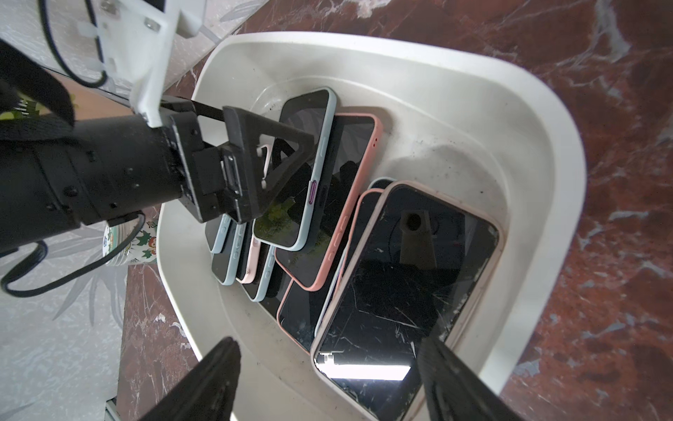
<question>How big is the sideways gap from the hand to the pale-blue-cased phone near (309,109), and which way?
A) left: 0.021 meters B) right: 0.021 meters</question>
<answer>A</answer>
<question>How far is the pale-blue-cased phone near (309,109) in front of your fingers, counting only the direction they point?
A) 0.192 meters B) 0.061 meters C) 0.108 meters</question>
<answer>A</answer>
<question>lateral offset of the scratched beige-cased phone near (407,277) from the end effector's fingertips.
A) right: 0.054 meters B) left: 0.054 meters</question>
<answer>A</answer>
